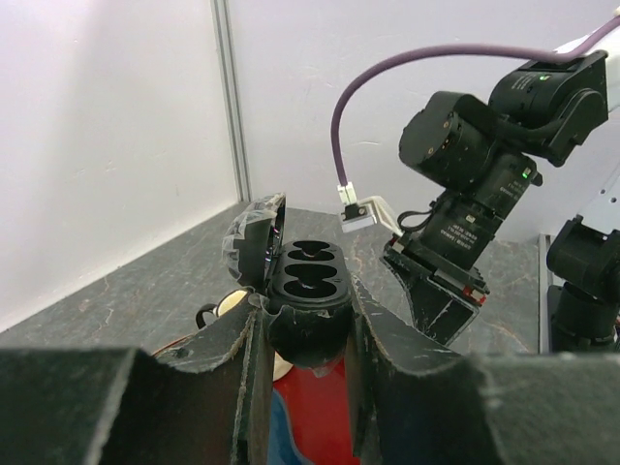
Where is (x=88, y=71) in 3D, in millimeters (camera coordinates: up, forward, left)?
(280, 644, 390)

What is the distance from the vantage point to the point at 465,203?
1.058 ft

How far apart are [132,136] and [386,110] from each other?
0.514 meters

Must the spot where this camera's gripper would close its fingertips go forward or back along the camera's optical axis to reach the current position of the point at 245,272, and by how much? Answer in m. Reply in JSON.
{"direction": "back", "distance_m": 0.028}

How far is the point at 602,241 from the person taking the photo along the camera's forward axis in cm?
42.0

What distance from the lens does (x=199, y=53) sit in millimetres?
848

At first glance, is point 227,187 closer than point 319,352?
No

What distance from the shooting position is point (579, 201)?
2.310 feet

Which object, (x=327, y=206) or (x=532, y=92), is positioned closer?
(x=532, y=92)

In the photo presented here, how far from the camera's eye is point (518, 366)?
33mm

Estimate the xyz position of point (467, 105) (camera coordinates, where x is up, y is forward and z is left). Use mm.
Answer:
(95, 279, -112)

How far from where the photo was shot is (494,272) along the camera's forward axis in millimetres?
641

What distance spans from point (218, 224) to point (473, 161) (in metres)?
0.690

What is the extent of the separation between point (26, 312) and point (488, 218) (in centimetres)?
69.1

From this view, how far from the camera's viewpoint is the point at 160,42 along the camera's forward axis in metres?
0.757

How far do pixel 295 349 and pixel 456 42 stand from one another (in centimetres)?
75.9

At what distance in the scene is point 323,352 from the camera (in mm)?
78

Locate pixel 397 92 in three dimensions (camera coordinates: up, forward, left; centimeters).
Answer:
(28.8, 77.0, -16.7)

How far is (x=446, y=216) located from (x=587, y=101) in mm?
133

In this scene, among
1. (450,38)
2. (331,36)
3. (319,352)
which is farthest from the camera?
(331,36)

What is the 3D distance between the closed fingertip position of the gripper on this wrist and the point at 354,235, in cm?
65.4

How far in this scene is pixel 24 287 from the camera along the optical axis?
610 millimetres

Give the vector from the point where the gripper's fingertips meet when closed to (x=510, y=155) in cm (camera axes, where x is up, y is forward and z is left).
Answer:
(8.1, 14.9, -15.6)

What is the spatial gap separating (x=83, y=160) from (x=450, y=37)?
695mm

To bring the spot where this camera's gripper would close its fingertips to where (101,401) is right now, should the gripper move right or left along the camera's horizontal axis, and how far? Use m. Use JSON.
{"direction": "left", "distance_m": 0.016}

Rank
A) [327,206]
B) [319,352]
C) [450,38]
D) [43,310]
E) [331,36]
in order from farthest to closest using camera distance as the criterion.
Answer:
[327,206], [331,36], [450,38], [43,310], [319,352]

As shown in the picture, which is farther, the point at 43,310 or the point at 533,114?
the point at 43,310
